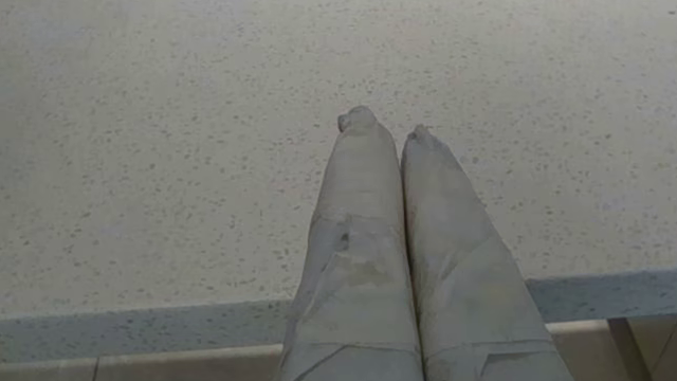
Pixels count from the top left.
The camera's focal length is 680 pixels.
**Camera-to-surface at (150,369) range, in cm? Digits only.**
134.7

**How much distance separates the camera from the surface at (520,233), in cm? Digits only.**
34.1

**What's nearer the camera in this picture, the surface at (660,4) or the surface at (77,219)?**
surface at (77,219)

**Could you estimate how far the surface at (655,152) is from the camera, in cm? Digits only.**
38.0

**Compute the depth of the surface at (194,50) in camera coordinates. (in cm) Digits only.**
47.6

